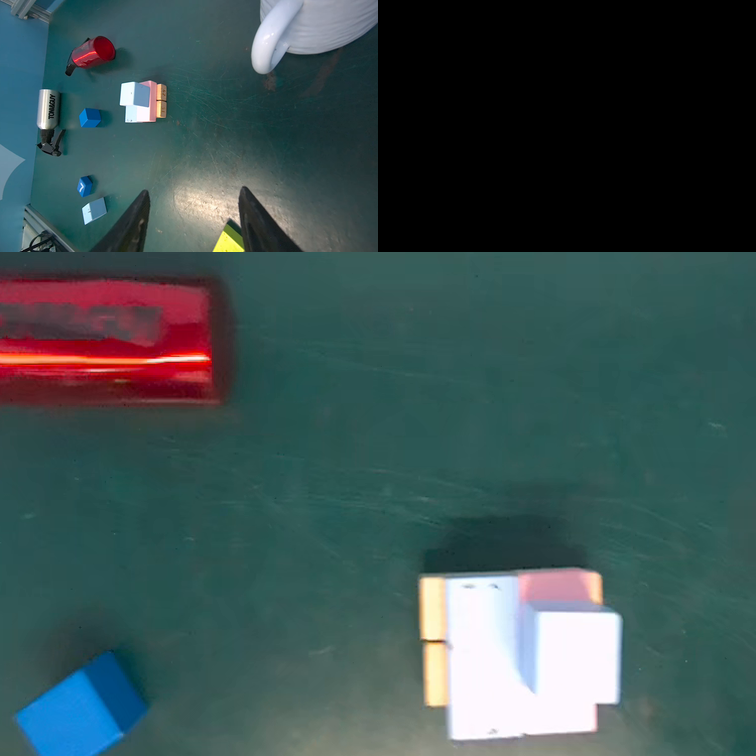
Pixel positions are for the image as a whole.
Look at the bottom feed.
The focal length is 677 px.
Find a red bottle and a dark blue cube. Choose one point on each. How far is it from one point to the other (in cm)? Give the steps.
Red bottle: pixel (66, 340), depth ≈ 24.1 cm
Dark blue cube: pixel (82, 714), depth ≈ 25.9 cm
Difference in the image plane ≈ 12.9 cm
Depth difference = 25.9 - 24.1 = 1.8 cm
Distance = √(difference in the image plane² + depth difference²) = √(12.9² + 1.8²) = 13.0 cm
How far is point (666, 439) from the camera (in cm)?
30.2
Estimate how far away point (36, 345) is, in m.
0.241
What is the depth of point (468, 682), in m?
0.267
